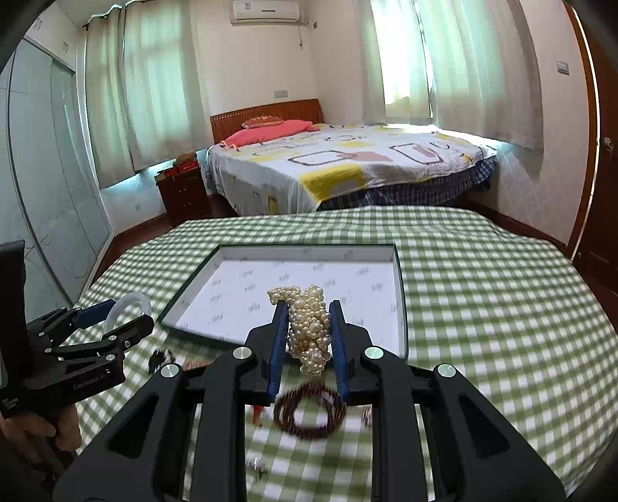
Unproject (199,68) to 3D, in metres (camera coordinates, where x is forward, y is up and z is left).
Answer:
(1.716, 1.848, 1.117)

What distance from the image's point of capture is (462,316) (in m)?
0.261

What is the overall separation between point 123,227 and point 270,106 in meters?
2.163

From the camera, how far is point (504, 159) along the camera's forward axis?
1107 millimetres

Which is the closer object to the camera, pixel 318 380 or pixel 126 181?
pixel 318 380

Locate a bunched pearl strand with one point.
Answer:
[309,328]

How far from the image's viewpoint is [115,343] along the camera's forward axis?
0.380ft

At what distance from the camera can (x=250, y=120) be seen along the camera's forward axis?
2.148m

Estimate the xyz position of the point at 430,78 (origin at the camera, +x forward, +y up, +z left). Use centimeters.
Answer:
(127.9, 129.2, -92.1)

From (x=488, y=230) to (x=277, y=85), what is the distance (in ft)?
9.251

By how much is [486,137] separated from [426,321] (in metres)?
1.525

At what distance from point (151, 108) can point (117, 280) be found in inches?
88.17

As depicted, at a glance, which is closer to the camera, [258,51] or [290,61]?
[258,51]

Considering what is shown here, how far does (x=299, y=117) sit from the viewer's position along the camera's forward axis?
256.8 centimetres

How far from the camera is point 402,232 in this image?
1.476 feet

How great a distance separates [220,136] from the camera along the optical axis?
222.1 cm

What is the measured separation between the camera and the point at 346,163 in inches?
29.69

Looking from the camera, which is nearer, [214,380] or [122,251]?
[214,380]
